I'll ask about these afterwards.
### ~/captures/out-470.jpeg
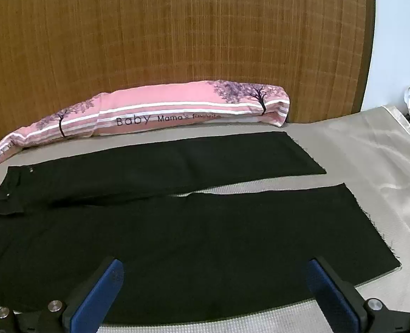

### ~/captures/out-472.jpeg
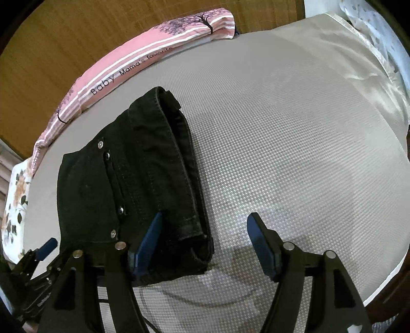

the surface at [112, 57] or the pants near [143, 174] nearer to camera The pants near [143, 174].
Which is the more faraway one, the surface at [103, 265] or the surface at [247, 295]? The surface at [247, 295].
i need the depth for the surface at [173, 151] Approx. 125 millimetres.
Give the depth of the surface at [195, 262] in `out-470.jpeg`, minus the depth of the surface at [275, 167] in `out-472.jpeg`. 95 millimetres.
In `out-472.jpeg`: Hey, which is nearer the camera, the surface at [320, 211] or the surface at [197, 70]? The surface at [320, 211].
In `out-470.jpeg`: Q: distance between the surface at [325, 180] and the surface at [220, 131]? Approx. 289 millimetres.
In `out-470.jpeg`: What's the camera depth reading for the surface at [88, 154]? Approx. 487 millimetres.
